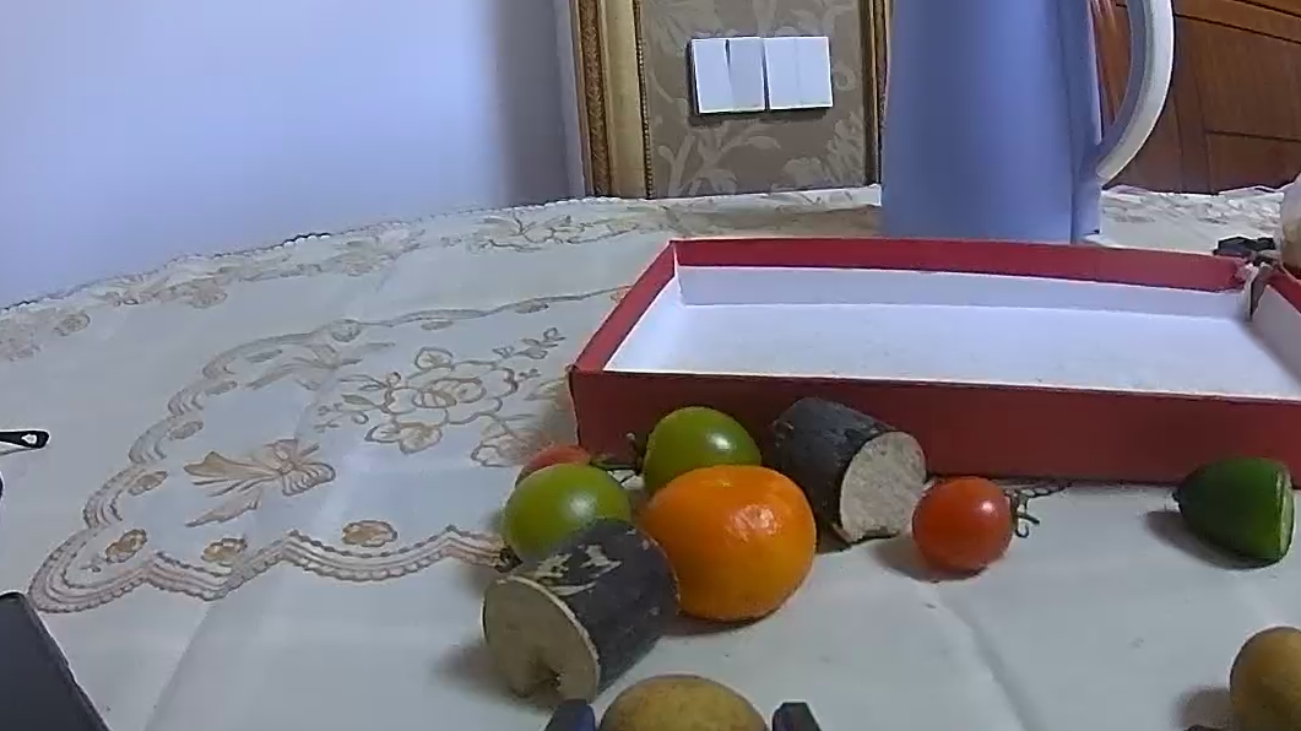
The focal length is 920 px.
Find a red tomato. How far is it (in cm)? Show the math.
Position in the image: (961, 523)
Opposite edges: (911, 524), (1012, 524)
Apparent size = 1012 − 911 = 101 px
True size ≈ 2.8 cm
Depth = focal length × true size / apparent size = 920 × 2.8 / 101 = 25.5 cm
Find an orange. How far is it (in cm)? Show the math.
Position in the image: (730, 528)
Opposite edges: (702, 468), (772, 611)
Apparent size = √((772 − 702)² + (611 − 468)²) = 159 px
True size ≈ 4.0 cm
Depth = focal length × true size / apparent size = 920 × 4.0 / 159 = 23.1 cm
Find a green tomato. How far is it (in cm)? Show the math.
Position in the image: (553, 501)
Opposite edges: (502, 529), (615, 480)
Apparent size = √((615 − 502)² + (529 − 480)²) = 123 px
True size ≈ 3.3 cm
Depth = focal length × true size / apparent size = 920 × 3.3 / 123 = 24.7 cm
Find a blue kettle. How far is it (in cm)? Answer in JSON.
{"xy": [996, 140], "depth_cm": 49.9}
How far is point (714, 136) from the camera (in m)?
1.011
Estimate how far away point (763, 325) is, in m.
0.434
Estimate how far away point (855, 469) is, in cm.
25.0
